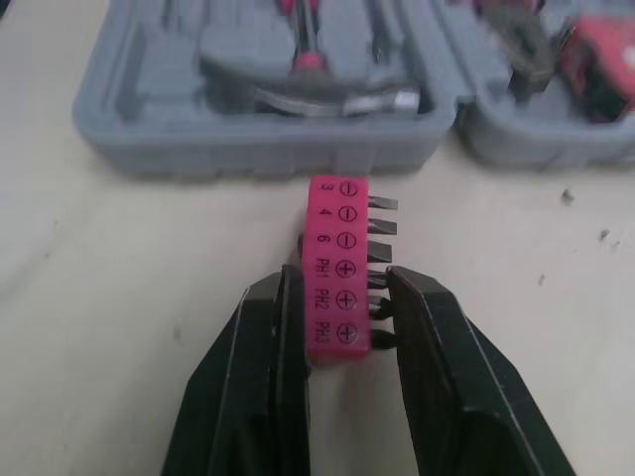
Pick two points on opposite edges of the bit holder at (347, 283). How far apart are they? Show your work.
Real span ≈ 4.7 cm
Endpoints: (346, 359), (350, 177)
Span in pixels = √((350 − 346)² + (359 − 177)²) = 182 px
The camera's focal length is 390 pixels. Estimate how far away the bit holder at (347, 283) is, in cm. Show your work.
Distance = focal length × real span / span in pixels = 390 × 4.7 / 182 = 10.1 cm
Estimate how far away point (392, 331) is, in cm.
10.2
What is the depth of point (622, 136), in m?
0.123
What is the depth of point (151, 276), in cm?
11.0
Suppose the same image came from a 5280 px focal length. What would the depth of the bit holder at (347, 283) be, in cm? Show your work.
Distance = focal length × real span / span in pixels = 5280 × 4.7 / 182 = 136.4 cm
